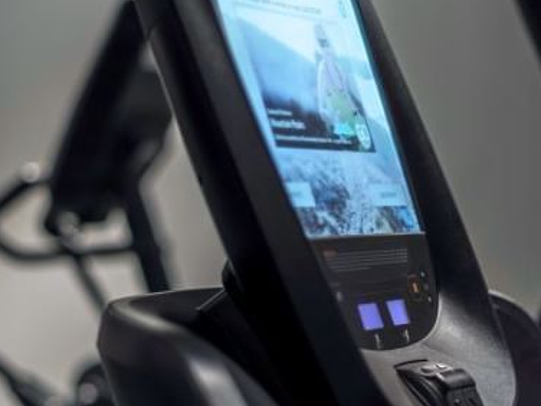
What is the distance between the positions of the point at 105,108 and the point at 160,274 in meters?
0.66

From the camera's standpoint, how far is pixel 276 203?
1.12 m

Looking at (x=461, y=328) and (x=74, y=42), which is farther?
(x=74, y=42)

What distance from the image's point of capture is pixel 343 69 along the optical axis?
133 centimetres

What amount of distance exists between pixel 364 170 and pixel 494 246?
93.9 inches

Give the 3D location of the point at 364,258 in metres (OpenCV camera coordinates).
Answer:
(0.07, 0.04, 1.25)

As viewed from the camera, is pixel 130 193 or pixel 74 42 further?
pixel 74 42

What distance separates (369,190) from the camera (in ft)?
4.26

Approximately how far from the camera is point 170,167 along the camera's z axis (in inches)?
159

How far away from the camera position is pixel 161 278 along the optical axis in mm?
2203

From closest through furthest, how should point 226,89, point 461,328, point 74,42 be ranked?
point 226,89 → point 461,328 → point 74,42

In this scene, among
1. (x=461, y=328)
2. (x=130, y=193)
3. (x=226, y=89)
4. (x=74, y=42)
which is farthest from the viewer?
(x=74, y=42)

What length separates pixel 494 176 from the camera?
367 centimetres

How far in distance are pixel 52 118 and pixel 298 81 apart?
2896mm

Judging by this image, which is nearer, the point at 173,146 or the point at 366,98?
the point at 366,98

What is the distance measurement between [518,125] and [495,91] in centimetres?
12

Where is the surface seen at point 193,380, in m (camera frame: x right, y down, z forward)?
(-0.05, 0.11, 1.04)

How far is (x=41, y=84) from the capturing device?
4064 millimetres

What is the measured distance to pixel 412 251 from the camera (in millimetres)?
1344

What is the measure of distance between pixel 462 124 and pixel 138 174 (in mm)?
924

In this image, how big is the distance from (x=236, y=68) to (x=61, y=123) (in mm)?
2988

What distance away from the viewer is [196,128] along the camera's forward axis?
3.69ft

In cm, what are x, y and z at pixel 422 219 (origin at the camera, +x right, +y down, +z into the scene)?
(13, 1, 138)
